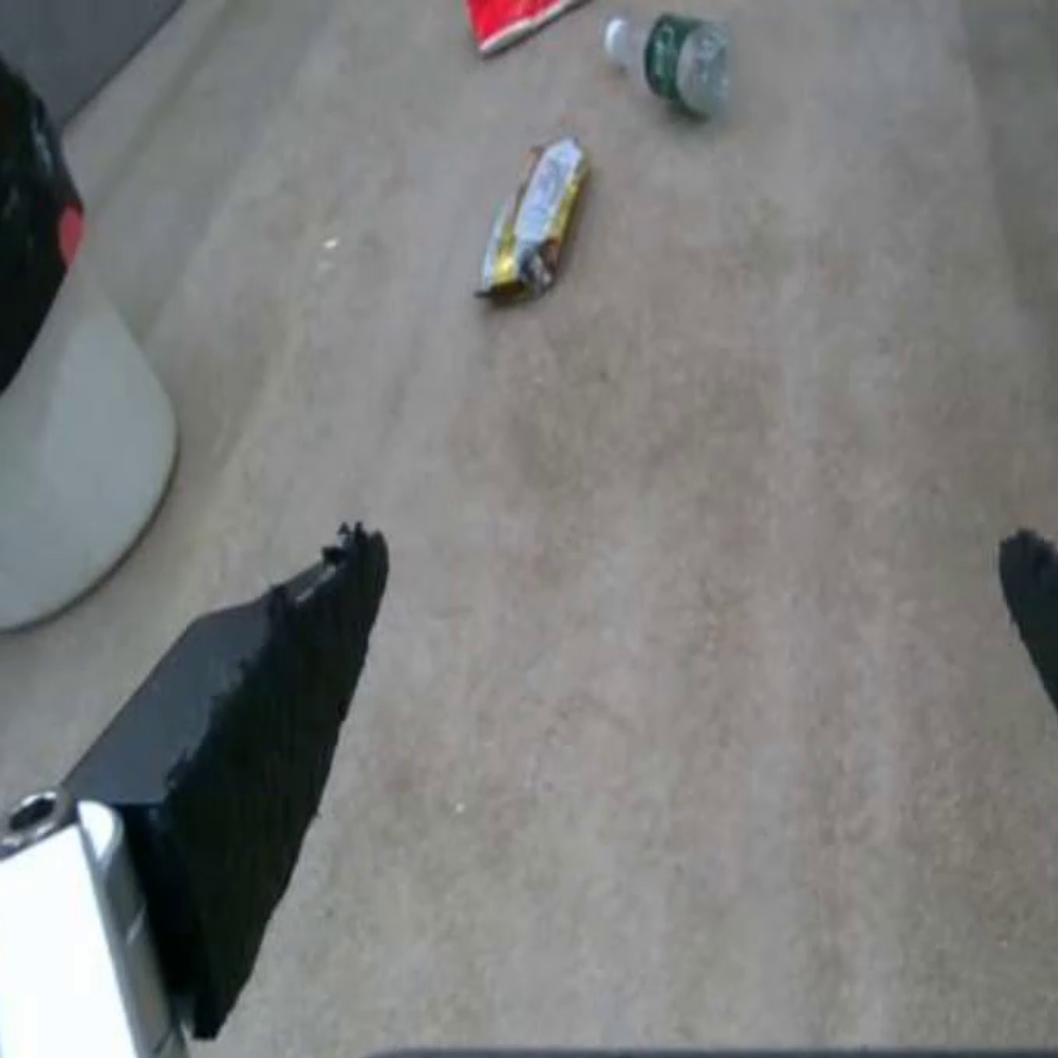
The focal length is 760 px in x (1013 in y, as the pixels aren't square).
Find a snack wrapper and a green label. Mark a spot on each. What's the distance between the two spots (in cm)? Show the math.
Snack wrapper: at (533, 227), depth: about 65.6 cm
Green label: at (662, 48), depth: about 70.7 cm
Gap in the image plane: about 18.4 cm
Depth gap = 70.7 - 65.6 = 5.1 cm
Total distance = sqrt(gap in the image plane^2 + depth gap^2) = sqrt(18.4^2 + 5.1^2) = 19.1 cm
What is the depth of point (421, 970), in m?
0.40
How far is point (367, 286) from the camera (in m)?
0.71
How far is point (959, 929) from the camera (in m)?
0.37
